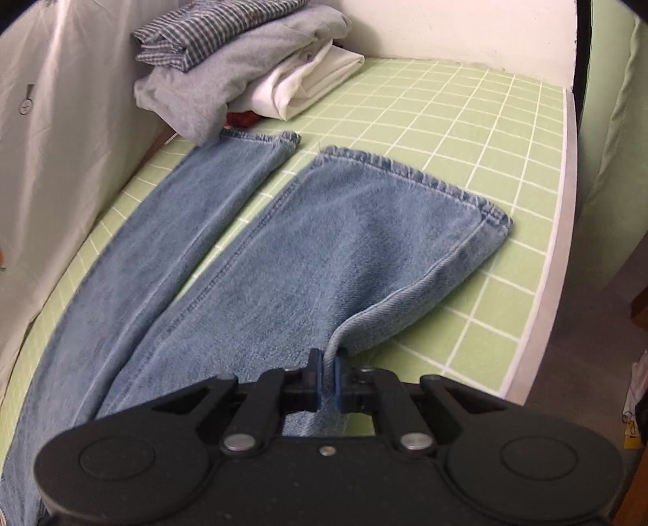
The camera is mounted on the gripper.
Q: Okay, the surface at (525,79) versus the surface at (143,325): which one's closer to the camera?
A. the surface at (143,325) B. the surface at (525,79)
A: A
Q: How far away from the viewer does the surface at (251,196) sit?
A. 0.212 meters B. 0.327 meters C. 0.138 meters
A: B
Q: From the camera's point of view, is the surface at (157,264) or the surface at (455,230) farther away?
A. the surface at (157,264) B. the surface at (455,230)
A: A
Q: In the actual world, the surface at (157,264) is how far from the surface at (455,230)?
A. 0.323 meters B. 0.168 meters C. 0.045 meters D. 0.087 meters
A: A
